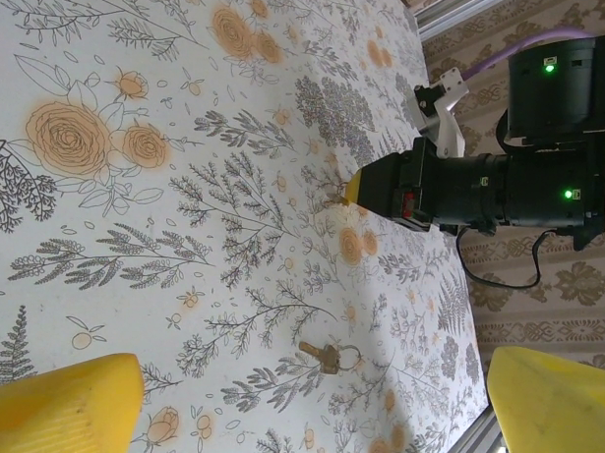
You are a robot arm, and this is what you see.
The spot at column 202, row 16 is at a depth of 293 millimetres.
The spot at column 169, row 295 sits 226 millimetres from the camera.
Measured point to point, the spot at column 139, row 270 and the spot at column 267, row 166 are 139 millimetres apart.
The spot at column 267, row 166 sits 316 millimetres from the camera.
As the crow flies, the spot at column 202, row 16 to the spot at column 169, row 295 is 212 millimetres.
Measured in 3D, the distance from the spot at column 90, row 106 to the spot at column 41, row 187 is 55 millimetres.
The range from the camera to the spot at column 41, row 187 is 187 millimetres.
The z-distance from the camera to the spot at column 90, row 106 is 213 millimetres.
